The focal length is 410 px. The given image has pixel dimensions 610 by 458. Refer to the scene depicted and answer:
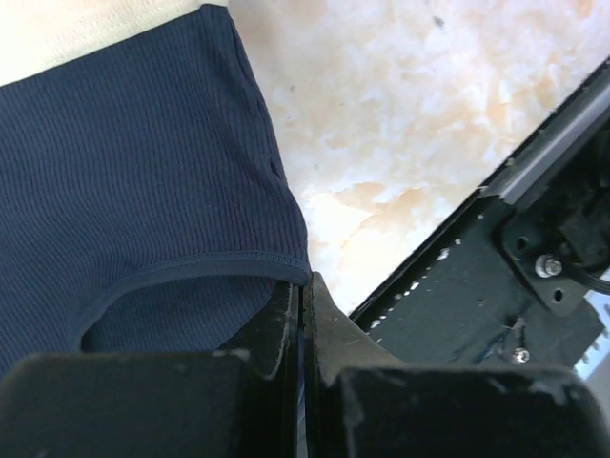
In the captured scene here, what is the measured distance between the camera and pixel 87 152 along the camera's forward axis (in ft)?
0.55

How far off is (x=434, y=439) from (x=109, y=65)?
0.19 metres

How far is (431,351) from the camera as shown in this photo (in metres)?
0.23

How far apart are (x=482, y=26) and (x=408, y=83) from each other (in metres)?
0.06

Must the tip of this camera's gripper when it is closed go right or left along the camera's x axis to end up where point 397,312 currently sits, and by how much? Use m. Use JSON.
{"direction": "right", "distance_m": 0.051}

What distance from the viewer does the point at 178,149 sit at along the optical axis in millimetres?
177

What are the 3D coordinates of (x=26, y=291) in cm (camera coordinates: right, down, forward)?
(-11.4, 2.5, 16.5)

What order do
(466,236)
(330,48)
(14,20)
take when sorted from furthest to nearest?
1. (466,236)
2. (330,48)
3. (14,20)

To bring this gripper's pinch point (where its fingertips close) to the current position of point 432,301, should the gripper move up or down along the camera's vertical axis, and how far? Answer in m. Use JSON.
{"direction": "down", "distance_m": 0.020}

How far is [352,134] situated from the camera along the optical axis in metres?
0.21

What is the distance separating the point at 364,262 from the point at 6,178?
16.5cm

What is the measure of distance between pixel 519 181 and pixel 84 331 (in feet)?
0.79

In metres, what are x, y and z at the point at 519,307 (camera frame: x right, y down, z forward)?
(0.125, 0.046, 0.239)

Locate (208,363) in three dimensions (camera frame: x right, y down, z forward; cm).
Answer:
(-0.8, 1.1, 3.3)

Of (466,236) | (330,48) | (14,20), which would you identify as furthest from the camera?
(466,236)

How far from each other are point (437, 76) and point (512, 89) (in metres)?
0.05

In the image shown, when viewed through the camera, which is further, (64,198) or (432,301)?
(432,301)

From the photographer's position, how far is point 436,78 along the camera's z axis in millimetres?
226

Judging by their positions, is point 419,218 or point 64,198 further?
point 419,218

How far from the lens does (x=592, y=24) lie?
25.6 cm

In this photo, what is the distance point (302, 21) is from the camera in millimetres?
204

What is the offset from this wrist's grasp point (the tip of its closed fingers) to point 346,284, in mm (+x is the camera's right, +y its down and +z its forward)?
(22, 10, 66)

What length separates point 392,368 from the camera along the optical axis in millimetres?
33

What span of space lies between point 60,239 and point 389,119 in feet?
0.54

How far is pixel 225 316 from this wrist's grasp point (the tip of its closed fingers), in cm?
5.4

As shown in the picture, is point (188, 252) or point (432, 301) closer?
point (188, 252)

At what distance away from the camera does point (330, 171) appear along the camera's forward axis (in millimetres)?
210
